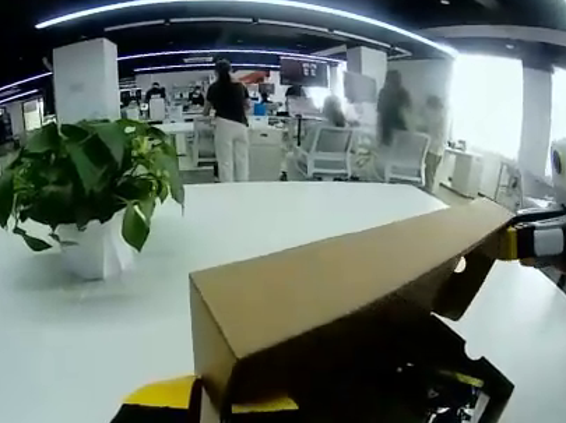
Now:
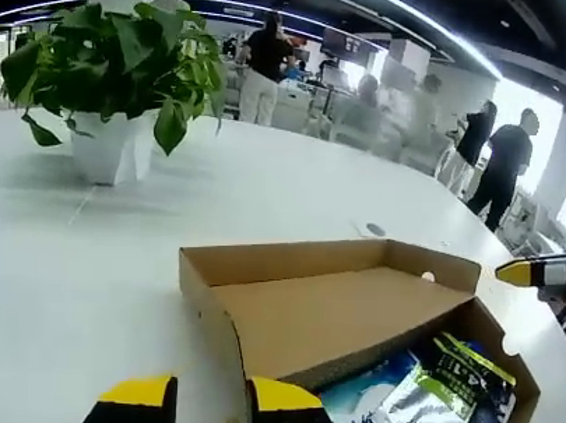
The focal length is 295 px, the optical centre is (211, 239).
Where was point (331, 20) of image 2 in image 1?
[287, 46]
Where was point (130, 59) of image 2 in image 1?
[88, 181]
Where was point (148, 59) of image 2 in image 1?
[104, 175]
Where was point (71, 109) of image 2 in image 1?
[52, 224]
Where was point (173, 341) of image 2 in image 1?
hidden
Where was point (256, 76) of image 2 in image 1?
[225, 123]
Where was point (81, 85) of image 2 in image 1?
[55, 204]
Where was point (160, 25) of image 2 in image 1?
[106, 145]
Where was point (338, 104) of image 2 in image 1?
[309, 131]
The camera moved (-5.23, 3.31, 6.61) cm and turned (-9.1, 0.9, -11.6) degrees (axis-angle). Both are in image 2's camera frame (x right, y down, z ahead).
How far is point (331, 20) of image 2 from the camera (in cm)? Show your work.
In image 1: (287, 46)
Lens distortion: too large to triangulate
Depth ≈ 397.7 cm
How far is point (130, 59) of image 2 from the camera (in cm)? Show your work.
In image 1: (88, 181)
Lens distortion: too large to triangulate
Depth ≈ 26.6 cm
